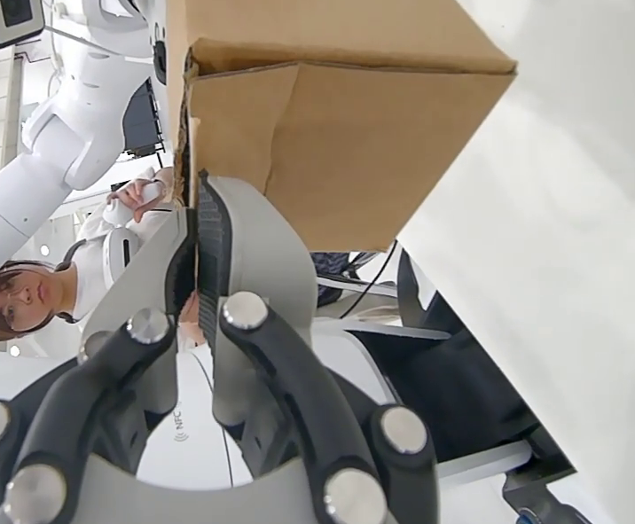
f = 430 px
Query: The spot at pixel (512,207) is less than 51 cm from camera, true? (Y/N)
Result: Y
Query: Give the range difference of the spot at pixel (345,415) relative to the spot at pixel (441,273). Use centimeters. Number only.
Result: -29.2
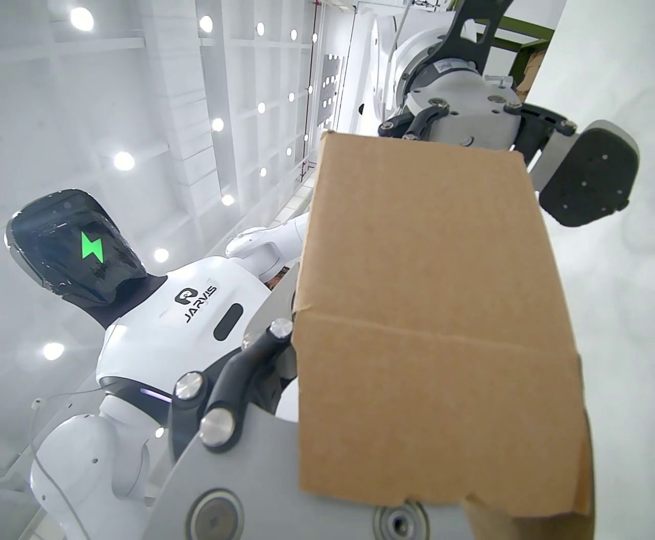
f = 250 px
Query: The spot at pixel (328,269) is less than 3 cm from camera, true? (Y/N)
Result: N
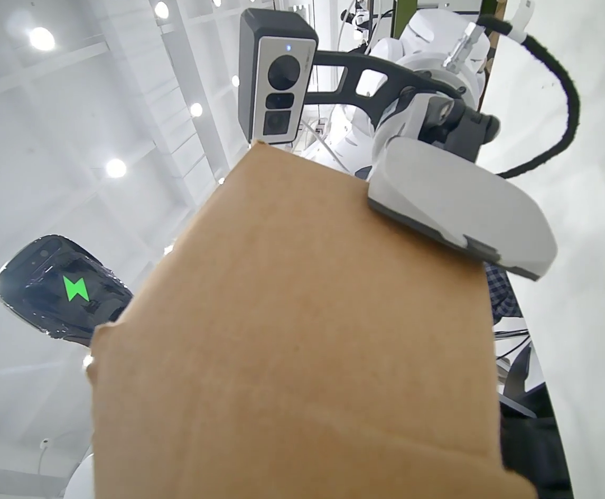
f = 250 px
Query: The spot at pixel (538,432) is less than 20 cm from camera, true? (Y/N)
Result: N
